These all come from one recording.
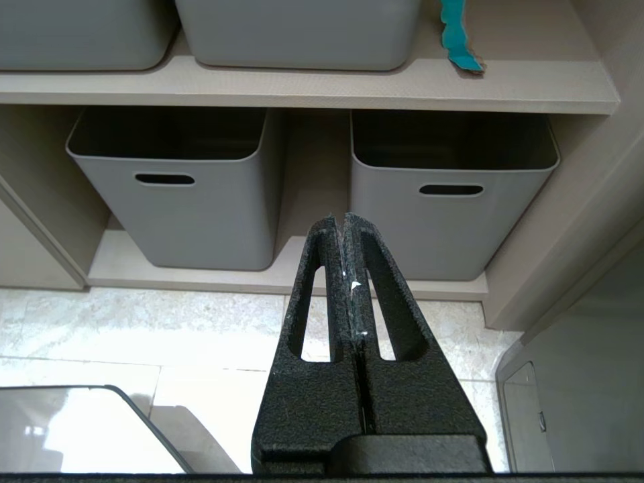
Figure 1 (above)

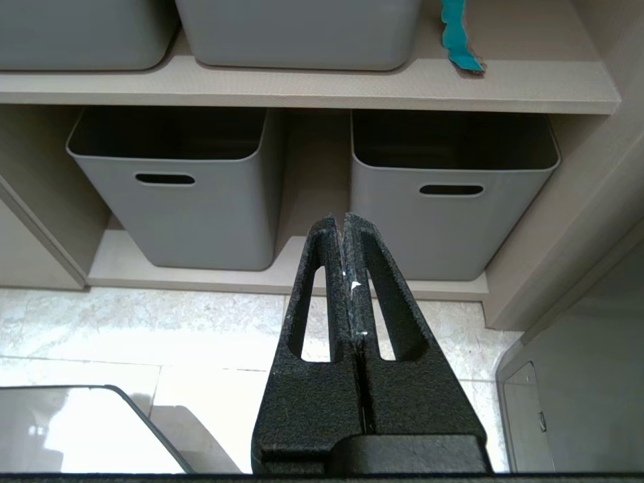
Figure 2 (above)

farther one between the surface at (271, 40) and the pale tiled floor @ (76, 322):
pale tiled floor @ (76, 322)
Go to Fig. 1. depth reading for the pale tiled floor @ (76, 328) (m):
0.777
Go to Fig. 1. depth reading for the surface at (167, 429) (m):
0.688
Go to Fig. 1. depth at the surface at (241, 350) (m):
0.760
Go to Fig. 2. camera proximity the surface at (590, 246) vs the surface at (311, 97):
surface at (311, 97)
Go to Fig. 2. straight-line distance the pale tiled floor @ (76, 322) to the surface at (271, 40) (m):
0.641
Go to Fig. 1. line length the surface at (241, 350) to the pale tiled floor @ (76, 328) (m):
0.310
